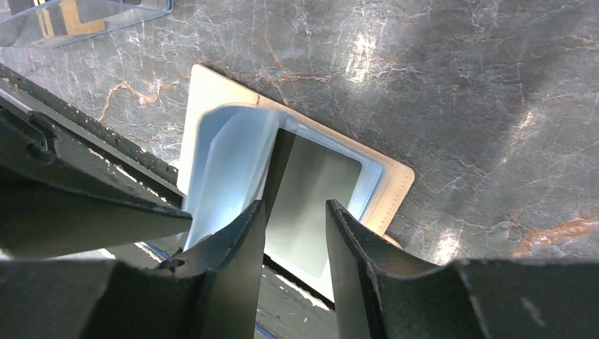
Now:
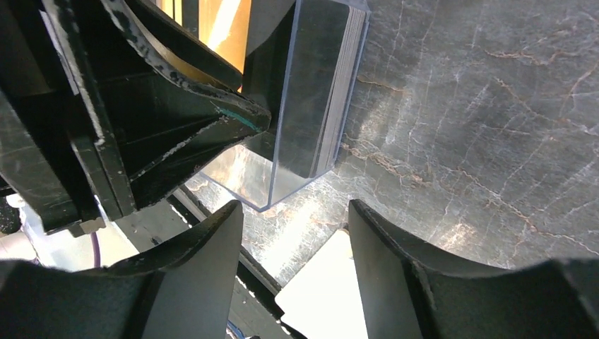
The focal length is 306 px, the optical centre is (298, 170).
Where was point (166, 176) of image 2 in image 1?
moved
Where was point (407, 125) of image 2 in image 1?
out of view
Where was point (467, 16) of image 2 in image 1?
out of view
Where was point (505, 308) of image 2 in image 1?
on the gripper
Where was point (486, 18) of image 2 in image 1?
out of view
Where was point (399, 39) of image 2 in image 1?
out of view
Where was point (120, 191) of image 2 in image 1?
moved
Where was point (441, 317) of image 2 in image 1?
on the gripper
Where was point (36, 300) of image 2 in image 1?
on the gripper
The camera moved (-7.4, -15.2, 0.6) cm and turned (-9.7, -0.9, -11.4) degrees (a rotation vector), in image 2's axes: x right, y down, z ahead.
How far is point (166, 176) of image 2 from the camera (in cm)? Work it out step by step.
Same point in image 1: it moved, so can't triangulate
Estimated depth ≈ 13.1 cm
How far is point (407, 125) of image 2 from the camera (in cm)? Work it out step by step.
Same point in image 1: out of view, so can't triangulate
Estimated depth ≈ 15.0 cm
